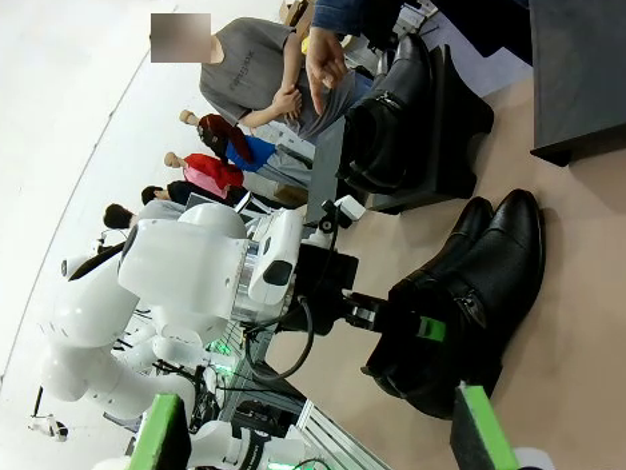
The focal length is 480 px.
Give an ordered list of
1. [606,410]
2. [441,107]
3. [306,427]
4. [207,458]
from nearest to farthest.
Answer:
1. [606,410]
2. [441,107]
3. [207,458]
4. [306,427]

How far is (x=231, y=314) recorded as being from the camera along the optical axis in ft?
1.533

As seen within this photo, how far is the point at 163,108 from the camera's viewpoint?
12.289 ft

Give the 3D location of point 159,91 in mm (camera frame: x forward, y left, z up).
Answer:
(3722, 1248, 1192)

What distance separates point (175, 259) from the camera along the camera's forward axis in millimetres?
452

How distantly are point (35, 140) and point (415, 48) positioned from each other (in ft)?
11.854

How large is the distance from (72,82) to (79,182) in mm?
835

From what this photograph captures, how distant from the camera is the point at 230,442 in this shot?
1.031m

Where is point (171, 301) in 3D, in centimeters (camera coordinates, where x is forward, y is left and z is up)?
(45.2, 13.7, -6.3)

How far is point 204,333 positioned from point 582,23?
1.702 feet

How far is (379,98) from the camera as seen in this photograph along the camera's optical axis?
0.727 metres

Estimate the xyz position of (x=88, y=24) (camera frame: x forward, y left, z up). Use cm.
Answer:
(347.2, 184.3, 178.2)

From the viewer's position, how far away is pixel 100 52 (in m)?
3.529

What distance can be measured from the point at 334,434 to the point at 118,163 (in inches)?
128.71

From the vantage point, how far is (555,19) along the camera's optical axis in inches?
18.18

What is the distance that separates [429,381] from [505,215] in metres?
0.204

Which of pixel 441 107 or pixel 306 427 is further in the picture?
pixel 306 427

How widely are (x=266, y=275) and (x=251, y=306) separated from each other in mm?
40

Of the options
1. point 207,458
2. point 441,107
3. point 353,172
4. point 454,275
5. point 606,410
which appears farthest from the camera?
point 207,458

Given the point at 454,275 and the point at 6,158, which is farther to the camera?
the point at 6,158

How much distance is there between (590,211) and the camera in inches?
17.45

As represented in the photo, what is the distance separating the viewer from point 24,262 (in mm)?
3430

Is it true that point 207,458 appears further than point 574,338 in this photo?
Yes
